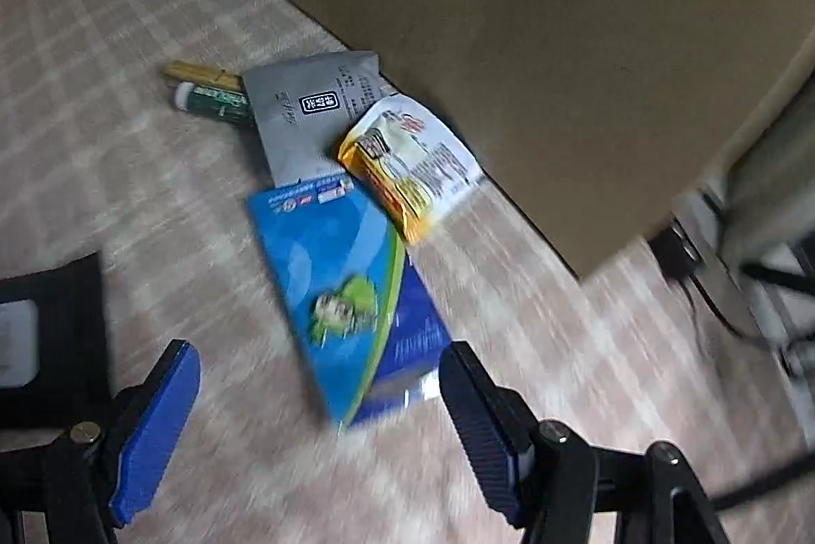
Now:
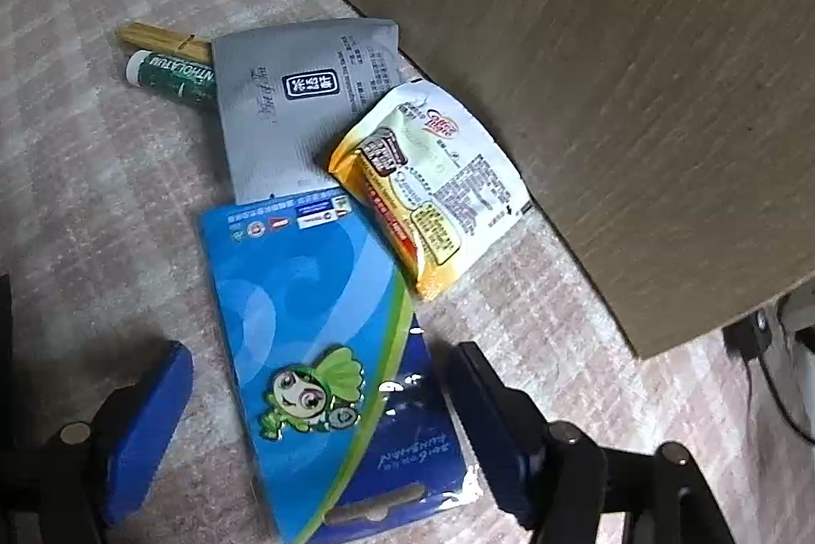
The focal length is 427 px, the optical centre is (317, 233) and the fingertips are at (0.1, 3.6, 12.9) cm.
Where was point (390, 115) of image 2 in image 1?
[377, 120]
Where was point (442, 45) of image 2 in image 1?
[409, 67]
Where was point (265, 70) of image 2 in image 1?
[286, 95]
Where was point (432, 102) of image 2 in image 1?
[405, 109]
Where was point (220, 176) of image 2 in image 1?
[258, 171]
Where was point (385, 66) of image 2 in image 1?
[370, 86]
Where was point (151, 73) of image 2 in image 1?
[196, 99]
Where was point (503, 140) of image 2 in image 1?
[457, 130]
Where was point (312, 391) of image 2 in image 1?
[343, 306]
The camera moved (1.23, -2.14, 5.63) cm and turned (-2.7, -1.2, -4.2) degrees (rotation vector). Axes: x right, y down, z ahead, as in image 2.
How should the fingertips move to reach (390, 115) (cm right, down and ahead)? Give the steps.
In image 1: (377, 120)
Lens distortion: too large to triangulate
Estimated depth ≈ 13.4 cm
Right of the camera = (x - centre x) × depth / focal length = (390 - 317) × 13.4 / 427 = 2.3 cm
Down from the camera = (y - centre y) × depth / focal length = (115 - 233) × 13.4 / 427 = -3.7 cm
Offset = (right, down, depth) - fingertips = (2.3, -3.7, 13.4) - (0.1, 3.6, 12.9) = (2.2, -7.3, 0.5) cm
Between the fingers? no
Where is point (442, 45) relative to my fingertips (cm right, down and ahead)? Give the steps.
In image 1: (409, 67)
Lens distortion: too large to triangulate
Estimated depth ≈ 14.4 cm
Right of the camera ≈ 4.7 cm
Down from the camera ≈ -7.1 cm
Offset = (right, down, depth) - fingertips = (4.7, -7.1, 14.4) - (0.1, 3.6, 12.9) = (4.6, -10.7, 1.5) cm
Between the fingers? no
